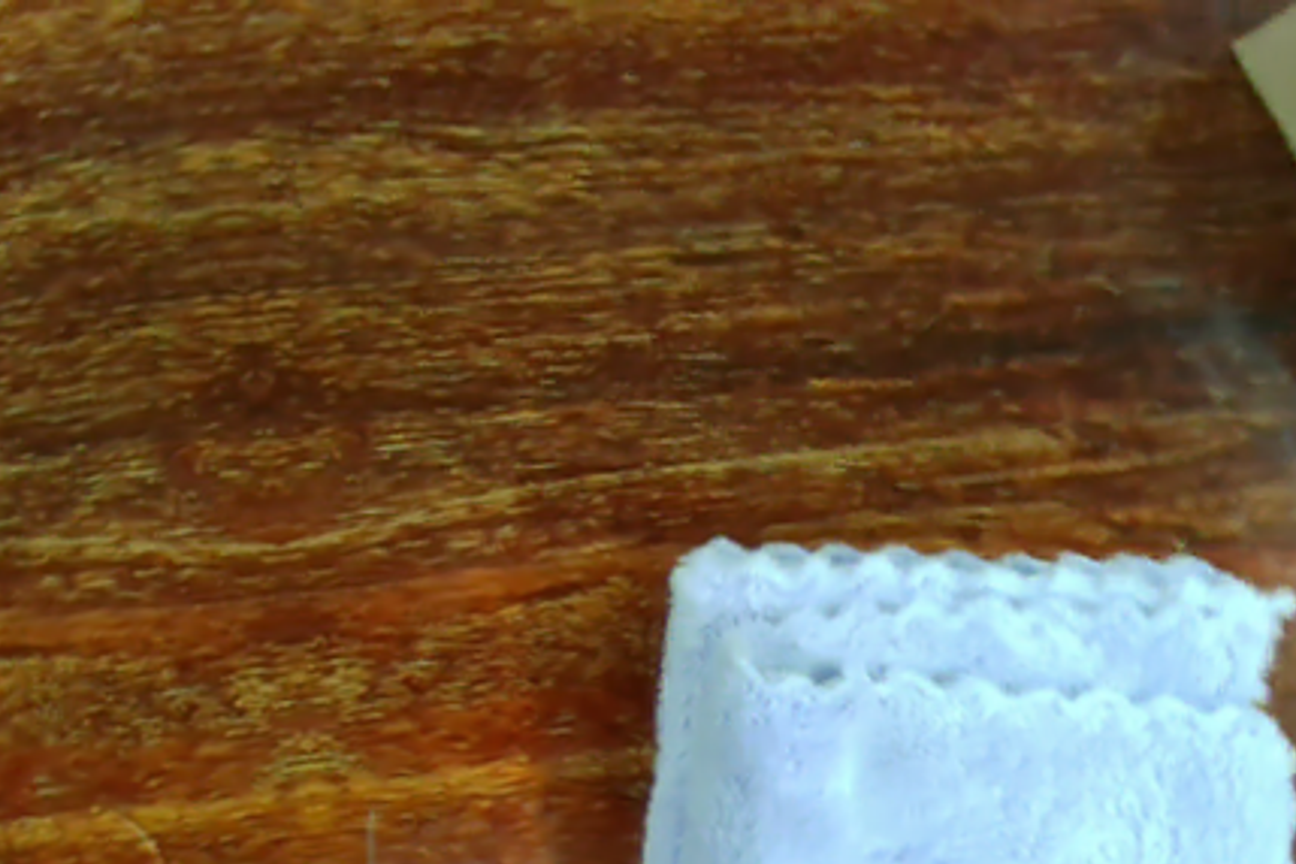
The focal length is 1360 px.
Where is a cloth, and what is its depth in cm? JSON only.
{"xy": [971, 738], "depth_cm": 30.6}
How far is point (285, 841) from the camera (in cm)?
32.9
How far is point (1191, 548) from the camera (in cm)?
33.6
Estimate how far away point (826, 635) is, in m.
0.304
